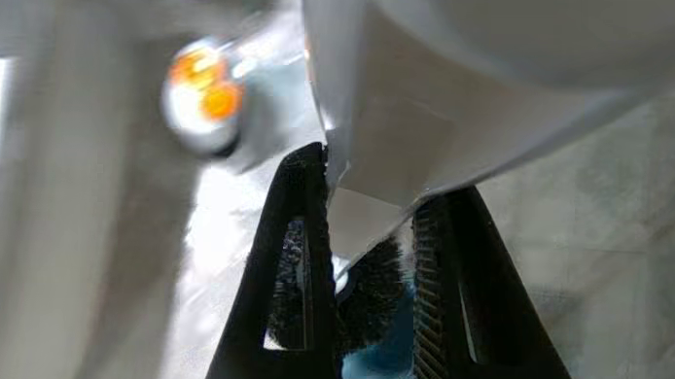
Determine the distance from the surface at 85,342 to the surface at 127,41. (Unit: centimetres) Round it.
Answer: roughly 35 centimetres
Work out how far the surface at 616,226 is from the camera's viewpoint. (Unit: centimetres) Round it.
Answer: roughly 71 centimetres
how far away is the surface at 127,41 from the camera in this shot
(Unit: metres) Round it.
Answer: roughly 0.72 metres
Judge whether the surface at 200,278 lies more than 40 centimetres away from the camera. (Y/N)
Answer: Y
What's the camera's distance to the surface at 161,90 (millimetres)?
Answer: roughly 722 millimetres
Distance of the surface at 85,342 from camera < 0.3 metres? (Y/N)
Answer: N
